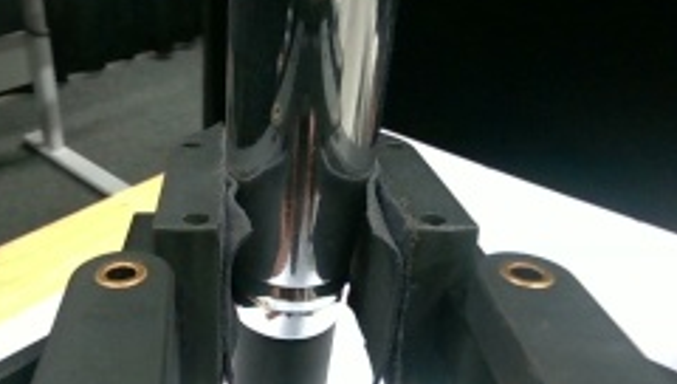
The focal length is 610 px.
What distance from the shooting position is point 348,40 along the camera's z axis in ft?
0.257

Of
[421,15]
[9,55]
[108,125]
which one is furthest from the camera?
[108,125]

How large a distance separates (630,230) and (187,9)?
7.991 feet

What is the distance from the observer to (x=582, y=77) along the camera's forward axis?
828 mm

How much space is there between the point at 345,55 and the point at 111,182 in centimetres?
173.3

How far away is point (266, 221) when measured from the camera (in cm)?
8.8

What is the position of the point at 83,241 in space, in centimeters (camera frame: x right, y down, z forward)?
(-19.7, 3.8, 44.9)

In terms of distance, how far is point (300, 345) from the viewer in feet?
0.306

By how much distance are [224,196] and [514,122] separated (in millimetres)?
867

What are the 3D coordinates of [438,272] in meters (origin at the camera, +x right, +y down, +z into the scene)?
(0.012, 0.010, 0.082)

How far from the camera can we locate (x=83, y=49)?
2258 millimetres

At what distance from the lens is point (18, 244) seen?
0.437 metres

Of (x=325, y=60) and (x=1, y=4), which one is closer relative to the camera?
(x=325, y=60)

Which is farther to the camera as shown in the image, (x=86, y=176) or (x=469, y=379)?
(x=86, y=176)

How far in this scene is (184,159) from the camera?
9.7 centimetres

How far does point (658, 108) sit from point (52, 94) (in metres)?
1.520

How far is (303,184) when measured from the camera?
0.280ft

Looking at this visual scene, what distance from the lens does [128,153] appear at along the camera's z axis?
1870 millimetres

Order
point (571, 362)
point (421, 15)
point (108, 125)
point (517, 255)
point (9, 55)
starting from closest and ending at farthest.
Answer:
point (571, 362)
point (517, 255)
point (421, 15)
point (9, 55)
point (108, 125)

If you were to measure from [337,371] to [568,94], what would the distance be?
24.25 inches

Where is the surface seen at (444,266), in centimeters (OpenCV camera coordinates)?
(1.3, 1.0, 8.2)

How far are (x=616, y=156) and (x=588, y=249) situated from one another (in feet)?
1.213

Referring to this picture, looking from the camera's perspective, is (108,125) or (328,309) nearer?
(328,309)
